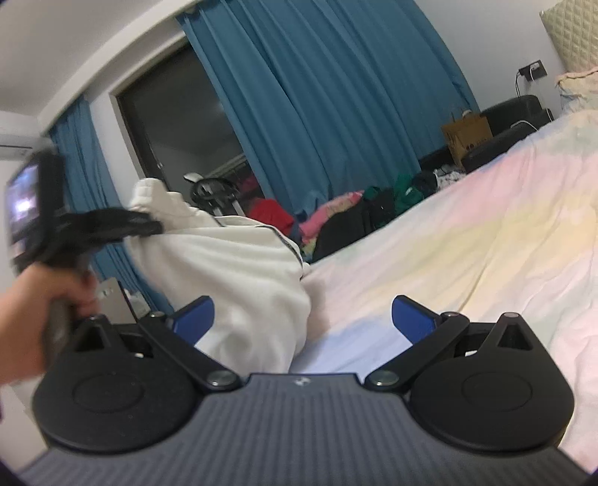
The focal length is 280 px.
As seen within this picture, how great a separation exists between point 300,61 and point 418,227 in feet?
5.257

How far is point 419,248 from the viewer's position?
0.465 m

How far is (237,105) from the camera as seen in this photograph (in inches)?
66.17

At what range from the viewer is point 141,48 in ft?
5.456

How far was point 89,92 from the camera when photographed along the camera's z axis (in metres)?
1.737

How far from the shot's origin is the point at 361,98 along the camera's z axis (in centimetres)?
167.0

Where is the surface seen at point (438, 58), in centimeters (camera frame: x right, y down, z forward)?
(100.0, -133.4, 161.3)

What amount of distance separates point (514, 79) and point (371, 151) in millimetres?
1119

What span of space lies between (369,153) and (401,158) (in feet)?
0.741

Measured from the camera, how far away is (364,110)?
1.677 meters

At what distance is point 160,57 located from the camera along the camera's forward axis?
5.830 feet

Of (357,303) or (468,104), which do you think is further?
(468,104)

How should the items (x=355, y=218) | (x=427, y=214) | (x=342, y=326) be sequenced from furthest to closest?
(x=355, y=218)
(x=427, y=214)
(x=342, y=326)

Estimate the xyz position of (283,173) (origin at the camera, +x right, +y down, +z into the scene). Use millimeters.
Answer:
(-136, -394, 1729)

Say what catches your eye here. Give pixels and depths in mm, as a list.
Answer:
- pastel bed sheet (467,239): 391 mm

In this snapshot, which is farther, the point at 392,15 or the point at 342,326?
the point at 392,15

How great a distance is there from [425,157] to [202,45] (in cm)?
181.4

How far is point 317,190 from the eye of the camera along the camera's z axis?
1.756m
